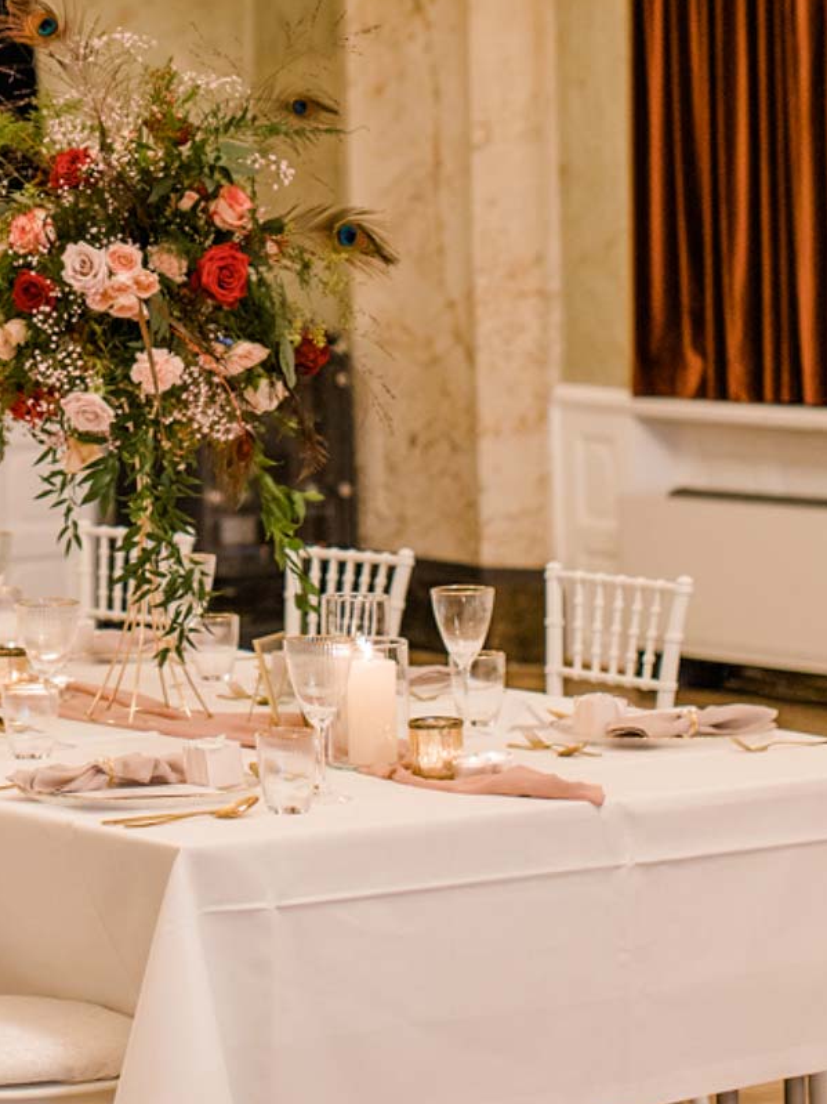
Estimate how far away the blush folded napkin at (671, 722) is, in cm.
496.9
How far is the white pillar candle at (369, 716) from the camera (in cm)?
482.8
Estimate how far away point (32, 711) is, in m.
5.254
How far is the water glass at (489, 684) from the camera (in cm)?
481.6
